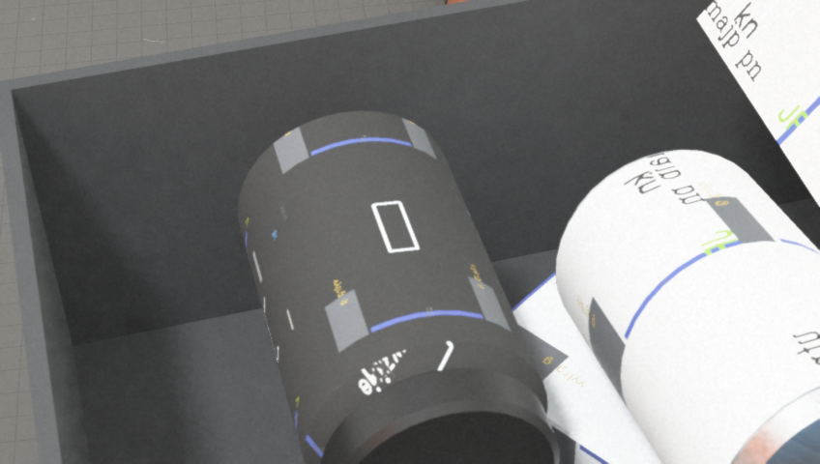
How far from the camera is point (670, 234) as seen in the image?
427 mm

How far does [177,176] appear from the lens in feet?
1.780

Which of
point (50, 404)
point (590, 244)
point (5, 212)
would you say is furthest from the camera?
point (5, 212)

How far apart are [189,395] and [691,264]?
0.217m

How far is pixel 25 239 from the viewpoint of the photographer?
0.454 meters

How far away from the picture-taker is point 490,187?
583 mm

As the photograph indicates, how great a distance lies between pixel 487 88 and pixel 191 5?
0.750ft

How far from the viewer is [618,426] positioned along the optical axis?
471mm

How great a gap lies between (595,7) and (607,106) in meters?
0.045

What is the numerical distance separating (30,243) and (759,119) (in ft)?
0.905

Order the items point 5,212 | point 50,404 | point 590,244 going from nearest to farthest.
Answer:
point 50,404
point 590,244
point 5,212

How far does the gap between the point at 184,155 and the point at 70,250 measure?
5.4cm

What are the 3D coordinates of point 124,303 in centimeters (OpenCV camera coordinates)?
(-10.1, 2.5, 57.5)

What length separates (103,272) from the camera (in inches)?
22.17

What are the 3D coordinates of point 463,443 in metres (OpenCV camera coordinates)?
(0.013, 0.053, 0.411)

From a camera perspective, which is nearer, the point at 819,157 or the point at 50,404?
the point at 50,404

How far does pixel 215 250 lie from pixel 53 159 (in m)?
0.071

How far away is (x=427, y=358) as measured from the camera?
413 millimetres

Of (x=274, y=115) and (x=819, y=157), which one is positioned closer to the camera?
(x=819, y=157)

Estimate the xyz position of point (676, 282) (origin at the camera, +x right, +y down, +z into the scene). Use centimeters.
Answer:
(6.7, 1.3, 41.3)

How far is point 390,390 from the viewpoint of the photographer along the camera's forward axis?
0.409m

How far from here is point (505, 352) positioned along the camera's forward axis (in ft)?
1.384

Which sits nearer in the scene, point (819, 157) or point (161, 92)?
point (819, 157)
